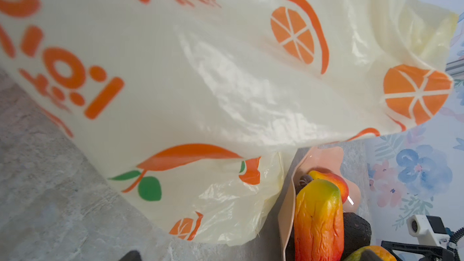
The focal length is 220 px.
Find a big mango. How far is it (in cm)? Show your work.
Location: (319, 226)
Endpoints: (294, 235), (343, 233)
Span in the image = √((343 − 294)² + (235 − 233)²) = 49 px
True span ≈ 4.9 cm
Distance from the camera = focal length × true span / span in the image = 220 × 4.9 / 49 = 22.0 cm
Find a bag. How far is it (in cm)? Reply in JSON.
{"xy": [201, 50], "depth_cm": 6.6}
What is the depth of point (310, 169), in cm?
32.5
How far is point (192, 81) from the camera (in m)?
0.068
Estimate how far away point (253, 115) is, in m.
0.078
